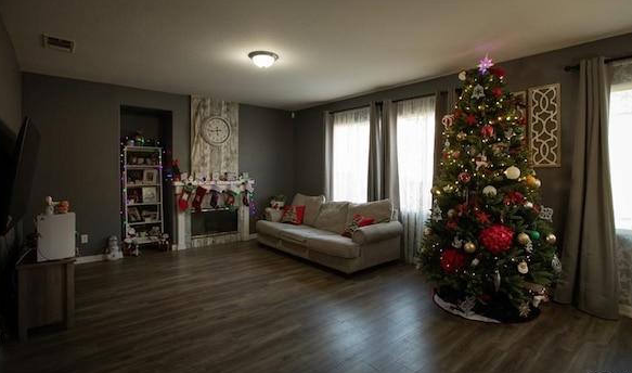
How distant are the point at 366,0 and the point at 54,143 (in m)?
4.44

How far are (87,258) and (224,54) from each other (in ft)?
11.7

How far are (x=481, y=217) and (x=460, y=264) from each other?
0.48m

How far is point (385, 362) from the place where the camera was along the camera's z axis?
2282 mm

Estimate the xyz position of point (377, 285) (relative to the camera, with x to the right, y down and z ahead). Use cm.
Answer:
(72, 115, 382)

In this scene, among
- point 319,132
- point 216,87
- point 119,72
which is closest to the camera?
point 119,72

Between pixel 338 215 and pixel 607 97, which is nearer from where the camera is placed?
pixel 607 97

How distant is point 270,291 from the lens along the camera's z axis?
143 inches

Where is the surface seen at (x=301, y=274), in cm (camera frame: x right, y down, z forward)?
(-18, 113, 421)

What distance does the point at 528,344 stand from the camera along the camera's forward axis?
8.25 feet

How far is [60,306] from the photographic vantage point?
108 inches

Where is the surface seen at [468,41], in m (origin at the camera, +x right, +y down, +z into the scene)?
(1.50, -1.42, 3.18)

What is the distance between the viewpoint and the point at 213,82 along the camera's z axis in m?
4.71

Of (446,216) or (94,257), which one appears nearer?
(446,216)

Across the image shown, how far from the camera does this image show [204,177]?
570 cm

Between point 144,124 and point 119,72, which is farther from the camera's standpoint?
point 144,124

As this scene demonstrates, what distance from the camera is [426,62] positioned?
3784mm

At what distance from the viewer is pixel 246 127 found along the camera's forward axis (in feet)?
20.6

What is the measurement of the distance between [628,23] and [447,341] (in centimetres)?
310

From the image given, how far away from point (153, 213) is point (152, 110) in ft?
5.68

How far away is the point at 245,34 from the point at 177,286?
2.81m

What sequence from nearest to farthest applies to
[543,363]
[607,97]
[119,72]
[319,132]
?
[543,363] → [607,97] → [119,72] → [319,132]

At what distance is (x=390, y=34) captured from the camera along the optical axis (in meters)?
3.01
